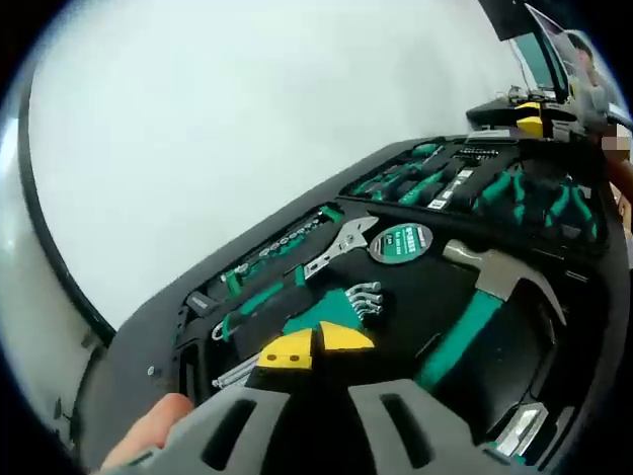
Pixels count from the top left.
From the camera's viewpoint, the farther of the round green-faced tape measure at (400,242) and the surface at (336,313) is the round green-faced tape measure at (400,242).
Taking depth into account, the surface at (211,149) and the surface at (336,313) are 52.5 cm apart.
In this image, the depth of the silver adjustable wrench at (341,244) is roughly 20.0 cm.
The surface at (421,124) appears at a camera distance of 84.3 cm.
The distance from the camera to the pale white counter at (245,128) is 50.6 cm.
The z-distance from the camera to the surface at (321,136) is 62.1 cm.
